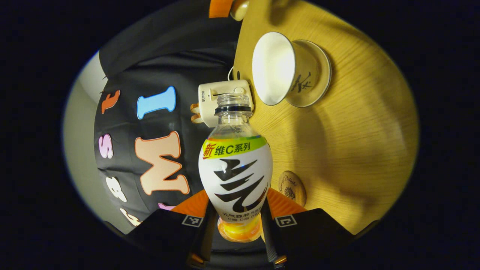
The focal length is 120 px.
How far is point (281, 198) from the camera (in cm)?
9.8
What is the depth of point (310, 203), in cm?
15.3
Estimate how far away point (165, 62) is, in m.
0.608
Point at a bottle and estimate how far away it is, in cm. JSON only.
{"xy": [235, 160], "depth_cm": 7.4}
